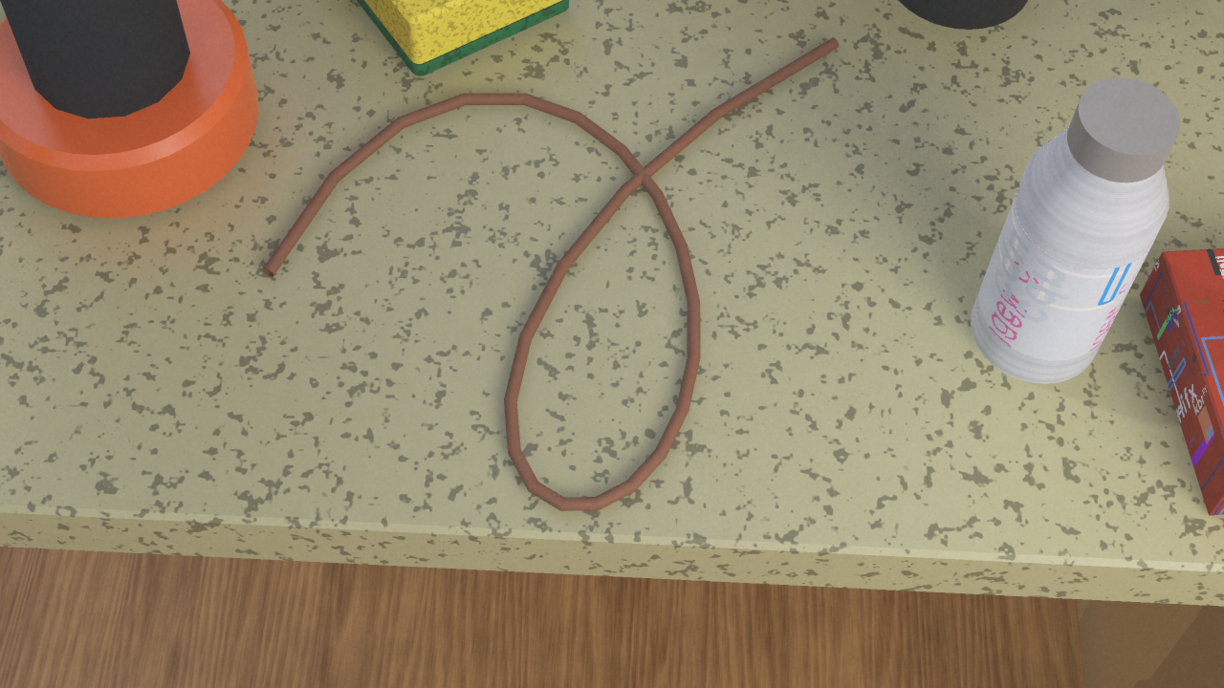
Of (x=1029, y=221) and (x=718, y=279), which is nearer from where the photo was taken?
(x=1029, y=221)

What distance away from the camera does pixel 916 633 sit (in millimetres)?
1320

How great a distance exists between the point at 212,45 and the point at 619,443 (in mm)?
208

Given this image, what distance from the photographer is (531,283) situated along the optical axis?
0.598 meters

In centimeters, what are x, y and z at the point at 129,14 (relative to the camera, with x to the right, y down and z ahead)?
(-15.9, -10.9, 55.5)

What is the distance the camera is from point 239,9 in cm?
66.5

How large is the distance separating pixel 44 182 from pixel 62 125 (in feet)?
0.072

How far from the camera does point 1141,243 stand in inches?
20.36

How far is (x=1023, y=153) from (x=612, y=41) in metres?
0.164

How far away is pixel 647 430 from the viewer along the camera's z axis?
22.32 inches

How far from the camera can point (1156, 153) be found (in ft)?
1.607

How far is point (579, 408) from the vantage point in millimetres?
571

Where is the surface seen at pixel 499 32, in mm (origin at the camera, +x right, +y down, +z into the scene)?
(-44, -122, 655)

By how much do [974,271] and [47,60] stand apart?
0.331m

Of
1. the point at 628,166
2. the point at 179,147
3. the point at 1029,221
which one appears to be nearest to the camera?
the point at 1029,221

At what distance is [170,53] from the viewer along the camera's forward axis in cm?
58.5

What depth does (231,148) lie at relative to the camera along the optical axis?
610 mm

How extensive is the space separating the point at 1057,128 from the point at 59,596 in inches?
37.18

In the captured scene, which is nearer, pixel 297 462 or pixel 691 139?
pixel 297 462

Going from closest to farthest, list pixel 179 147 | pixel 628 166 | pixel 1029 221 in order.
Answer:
1. pixel 1029 221
2. pixel 179 147
3. pixel 628 166

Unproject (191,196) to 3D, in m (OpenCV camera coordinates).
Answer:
(-0.152, -0.053, 0.608)

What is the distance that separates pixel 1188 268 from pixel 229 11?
0.355 metres

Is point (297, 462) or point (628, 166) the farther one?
point (628, 166)
